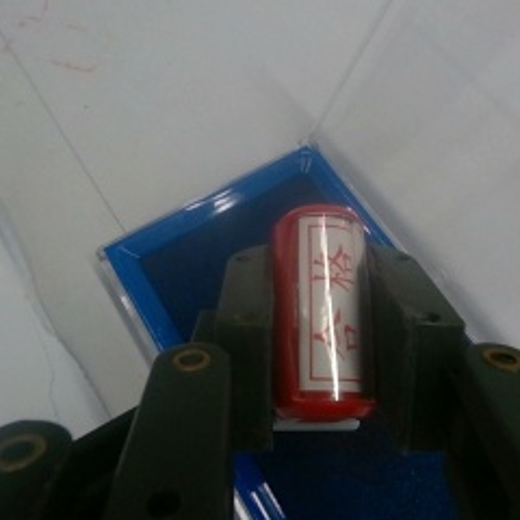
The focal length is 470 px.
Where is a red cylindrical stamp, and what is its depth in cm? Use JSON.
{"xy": [323, 393], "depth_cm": 8.3}
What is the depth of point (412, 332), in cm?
7.3
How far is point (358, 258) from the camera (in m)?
0.096
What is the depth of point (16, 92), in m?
0.198
